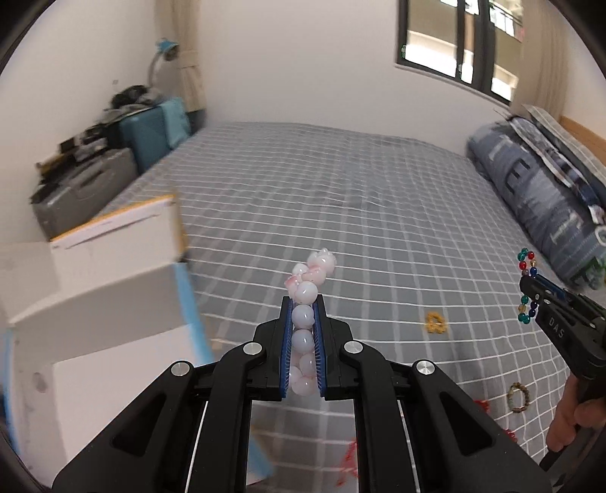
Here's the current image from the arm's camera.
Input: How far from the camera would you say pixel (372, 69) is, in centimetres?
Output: 79.8 centimetres
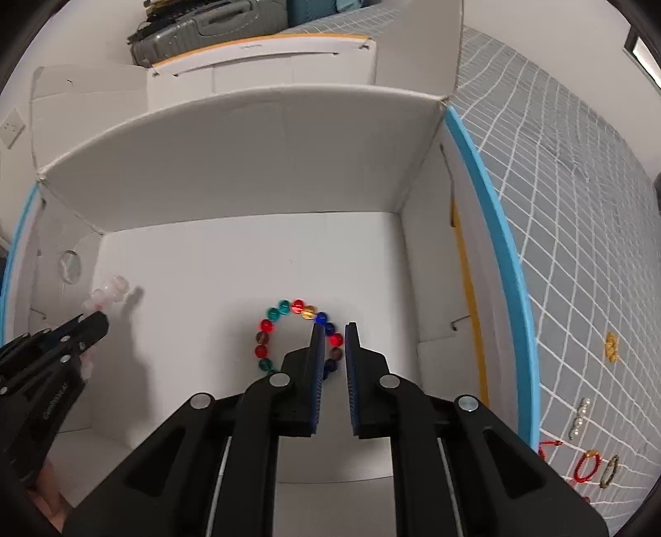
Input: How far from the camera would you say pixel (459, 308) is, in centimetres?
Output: 12.1 centimetres
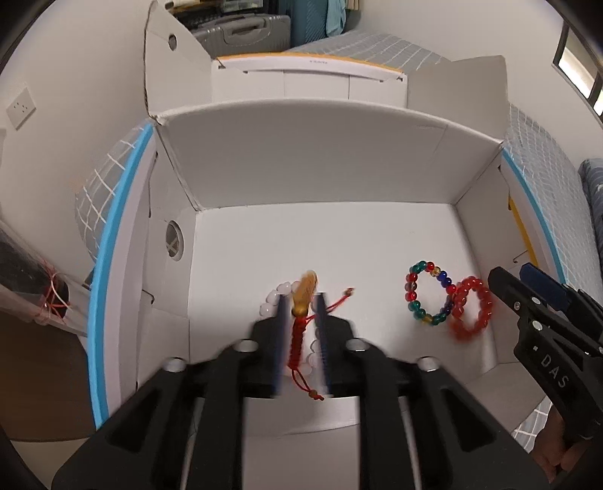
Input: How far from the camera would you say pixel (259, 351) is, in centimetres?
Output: 7.5 centimetres
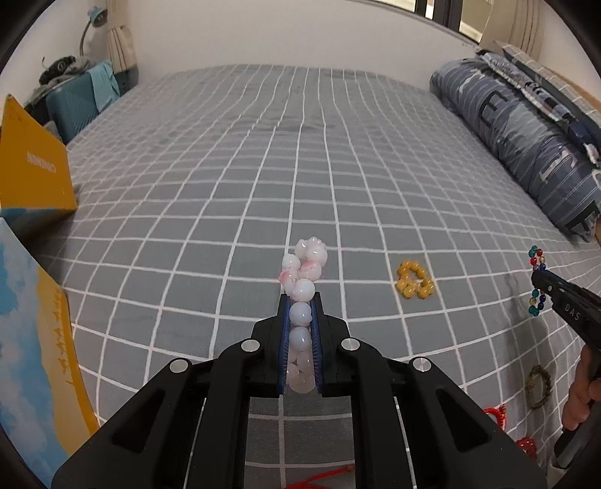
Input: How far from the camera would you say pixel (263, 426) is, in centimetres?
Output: 11.4 centimetres
